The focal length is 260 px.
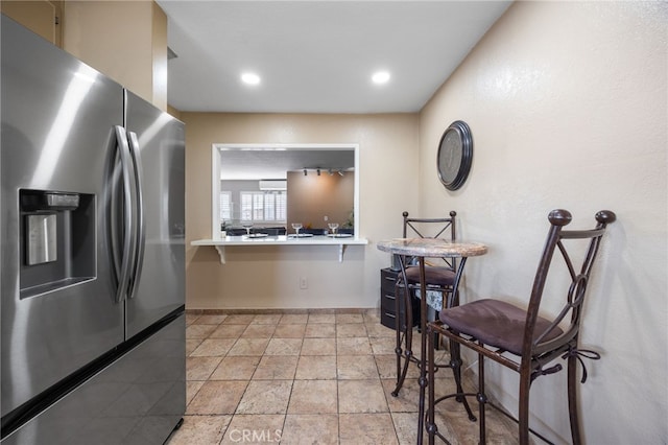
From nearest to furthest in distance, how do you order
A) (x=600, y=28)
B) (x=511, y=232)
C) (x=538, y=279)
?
(x=538, y=279) < (x=600, y=28) < (x=511, y=232)

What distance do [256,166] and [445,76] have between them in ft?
16.5

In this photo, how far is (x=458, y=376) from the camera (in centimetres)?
156

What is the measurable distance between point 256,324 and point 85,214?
7.53ft

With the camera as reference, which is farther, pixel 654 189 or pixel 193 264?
pixel 193 264

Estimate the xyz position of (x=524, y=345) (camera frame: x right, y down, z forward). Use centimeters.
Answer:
(62, 40, 84)

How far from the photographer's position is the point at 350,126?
10.2 ft

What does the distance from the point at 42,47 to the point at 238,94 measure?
2003mm

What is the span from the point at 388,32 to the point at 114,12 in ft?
5.31

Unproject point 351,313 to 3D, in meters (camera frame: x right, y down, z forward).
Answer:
(0.21, 1.11, 3.16)

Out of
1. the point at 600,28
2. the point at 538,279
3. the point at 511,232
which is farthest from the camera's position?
the point at 511,232

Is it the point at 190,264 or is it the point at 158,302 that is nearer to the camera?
the point at 158,302

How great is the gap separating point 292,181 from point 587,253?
6.18 metres

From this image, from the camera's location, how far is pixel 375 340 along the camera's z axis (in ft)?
8.23

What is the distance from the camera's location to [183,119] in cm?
308

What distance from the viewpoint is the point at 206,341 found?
2514 mm

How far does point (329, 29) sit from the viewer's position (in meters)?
1.67

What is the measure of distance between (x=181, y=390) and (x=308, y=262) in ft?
6.13

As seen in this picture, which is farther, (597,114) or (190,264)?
(190,264)

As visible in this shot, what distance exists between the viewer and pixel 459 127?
2010 mm

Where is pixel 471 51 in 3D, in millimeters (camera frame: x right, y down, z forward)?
(995, -1237, 1891)

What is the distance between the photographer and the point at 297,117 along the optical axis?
3.09 metres

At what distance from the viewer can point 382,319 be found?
9.40ft
